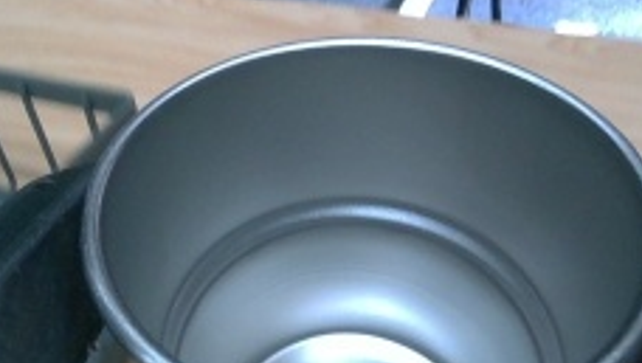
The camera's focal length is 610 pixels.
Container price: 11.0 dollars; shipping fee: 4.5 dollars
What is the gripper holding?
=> Can't tell; no clear grip is visible
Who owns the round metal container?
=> The photo can't show who owns it.
how far is it pixel (240,125) to the steel cup located at (381,257)
Use cm.
=> 4.6 cm
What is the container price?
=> 11.0 dollars
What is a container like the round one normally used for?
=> Holding things or liquids
